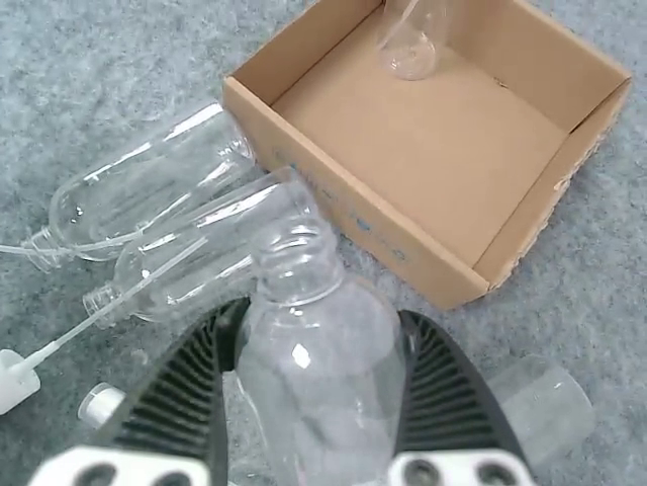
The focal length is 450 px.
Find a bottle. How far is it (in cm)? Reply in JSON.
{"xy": [319, 344], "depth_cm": 11.7}
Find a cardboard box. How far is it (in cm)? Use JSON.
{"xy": [443, 172], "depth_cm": 27.6}
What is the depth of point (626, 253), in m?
0.271
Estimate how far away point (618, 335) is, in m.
0.250
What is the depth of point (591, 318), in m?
0.252
